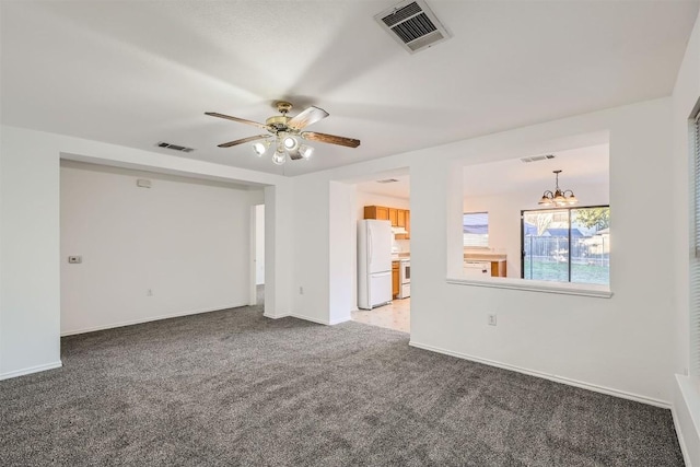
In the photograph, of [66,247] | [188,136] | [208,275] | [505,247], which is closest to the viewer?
[188,136]

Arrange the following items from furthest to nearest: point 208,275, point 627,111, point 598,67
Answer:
point 208,275
point 627,111
point 598,67

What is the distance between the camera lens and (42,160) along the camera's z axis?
350 centimetres

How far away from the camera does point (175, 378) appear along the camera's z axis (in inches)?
128

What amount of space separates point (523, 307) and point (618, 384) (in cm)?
92

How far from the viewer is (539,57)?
207 cm

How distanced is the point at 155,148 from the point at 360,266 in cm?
390

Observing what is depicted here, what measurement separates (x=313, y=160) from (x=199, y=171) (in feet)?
5.26

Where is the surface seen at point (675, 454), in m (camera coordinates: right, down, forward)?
(2.00, 1.36, 2.10)

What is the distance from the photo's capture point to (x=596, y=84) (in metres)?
2.45

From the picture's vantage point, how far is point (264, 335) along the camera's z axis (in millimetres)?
4734

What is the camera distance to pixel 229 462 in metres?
2.04

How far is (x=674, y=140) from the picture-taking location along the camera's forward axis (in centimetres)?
256

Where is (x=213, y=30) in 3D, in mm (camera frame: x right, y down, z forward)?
(-719, -1074, 1804)

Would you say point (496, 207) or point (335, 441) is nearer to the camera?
point (335, 441)

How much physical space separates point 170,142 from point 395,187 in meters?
4.23

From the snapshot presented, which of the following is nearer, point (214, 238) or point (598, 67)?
point (598, 67)

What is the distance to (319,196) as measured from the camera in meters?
5.53

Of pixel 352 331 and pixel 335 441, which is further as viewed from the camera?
pixel 352 331

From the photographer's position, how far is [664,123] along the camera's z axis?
8.74ft

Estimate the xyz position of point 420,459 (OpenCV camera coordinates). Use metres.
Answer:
(0.42, 1.36, 2.05)

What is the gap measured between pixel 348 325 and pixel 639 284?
3.58 meters

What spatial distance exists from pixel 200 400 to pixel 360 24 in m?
2.96
